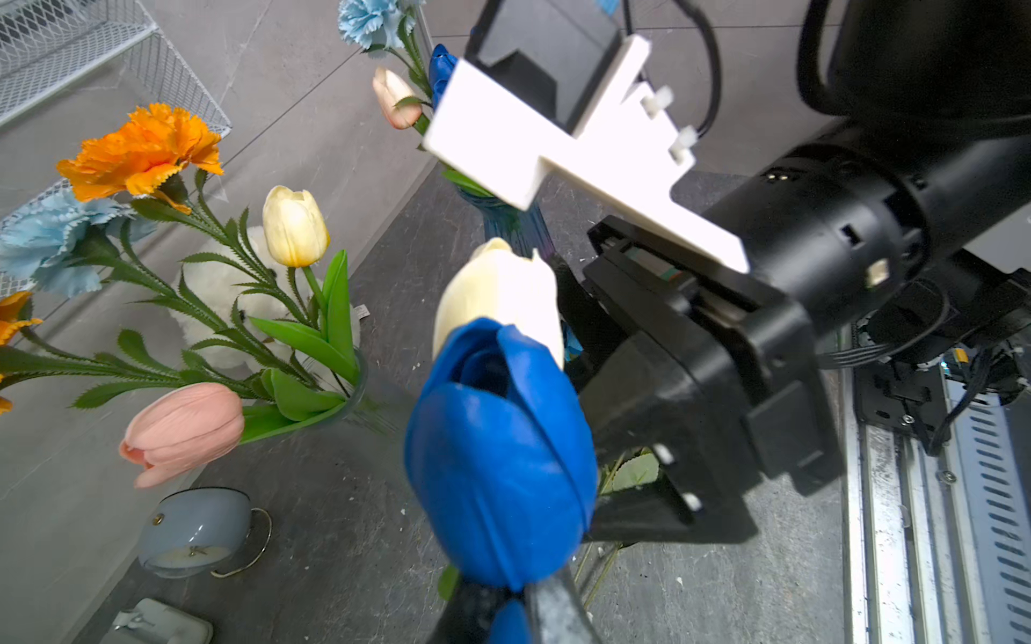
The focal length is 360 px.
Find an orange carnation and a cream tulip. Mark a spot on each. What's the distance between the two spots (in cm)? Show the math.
Orange carnation: pixel (166, 139), depth ≈ 19.9 cm
Cream tulip: pixel (291, 216), depth ≈ 21.6 cm
Offset across the image ≈ 6.9 cm
Depth offset = 21.6 - 19.9 = 1.7 cm
Distance = sqrt(offset across the image^2 + depth offset^2) = sqrt(6.9^2 + 1.7^2) = 7.1 cm
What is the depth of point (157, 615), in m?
0.390
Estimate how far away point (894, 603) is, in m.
0.303
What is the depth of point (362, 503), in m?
0.426
